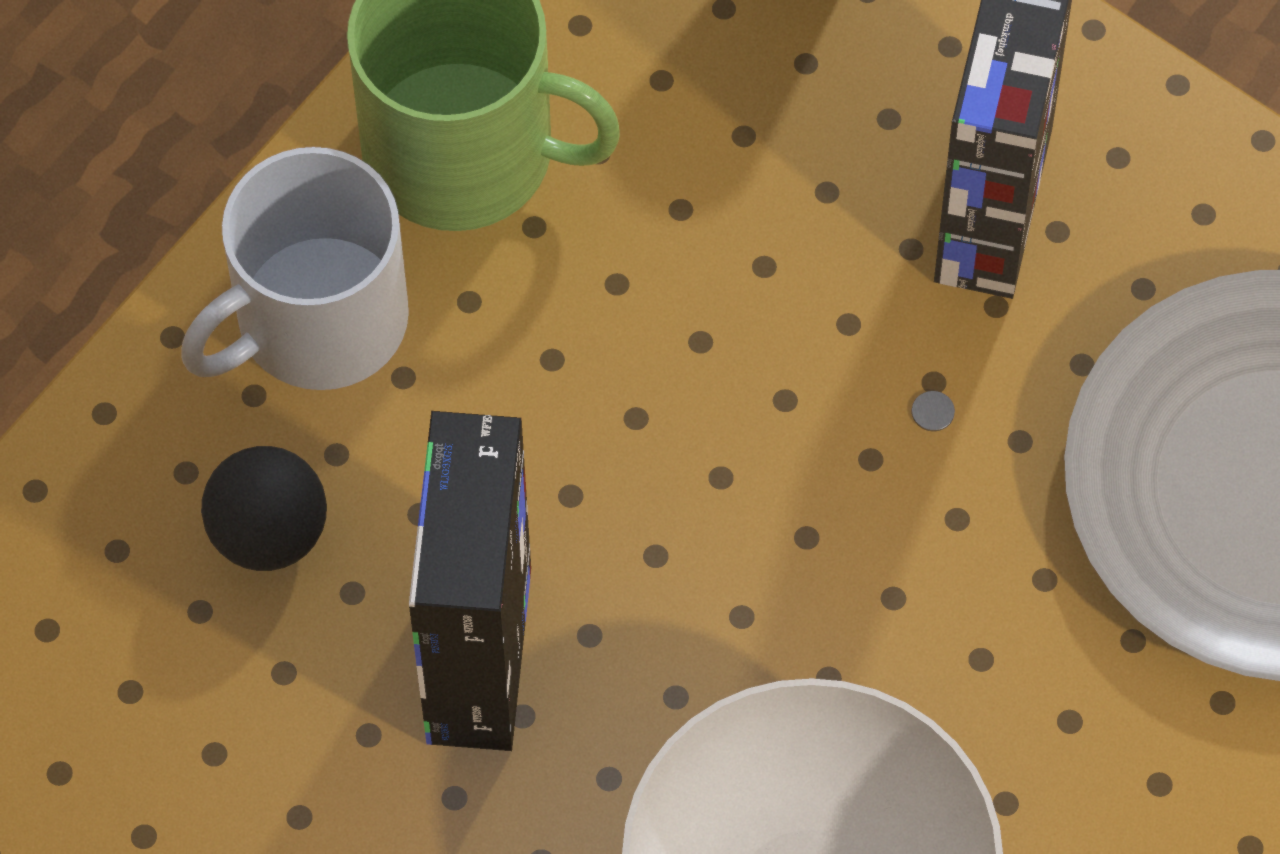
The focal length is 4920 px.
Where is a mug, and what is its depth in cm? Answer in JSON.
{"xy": [461, 77], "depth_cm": 234.3}
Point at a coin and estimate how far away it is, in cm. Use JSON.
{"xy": [933, 411], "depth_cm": 227.2}
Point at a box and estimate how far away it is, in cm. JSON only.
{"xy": [471, 580], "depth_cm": 205.9}
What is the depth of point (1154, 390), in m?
2.267
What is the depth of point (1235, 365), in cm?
227.6
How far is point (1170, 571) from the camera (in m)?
2.231
